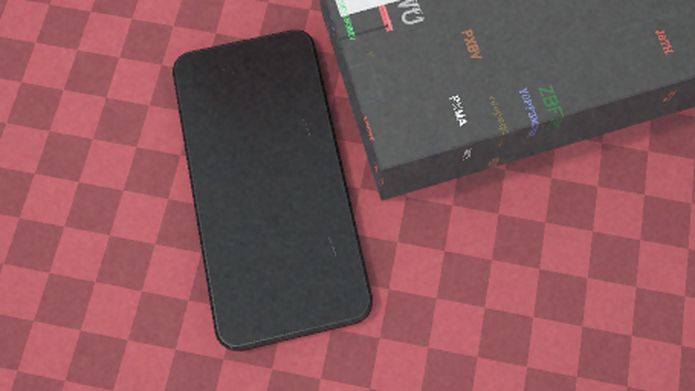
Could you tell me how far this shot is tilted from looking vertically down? Approximately 15 deg
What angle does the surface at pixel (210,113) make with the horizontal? Approximately 0 deg
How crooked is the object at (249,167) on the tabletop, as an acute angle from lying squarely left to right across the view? Approximately 78 deg
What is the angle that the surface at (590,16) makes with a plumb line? Approximately 90 deg
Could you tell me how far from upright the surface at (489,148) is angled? Approximately 0 deg
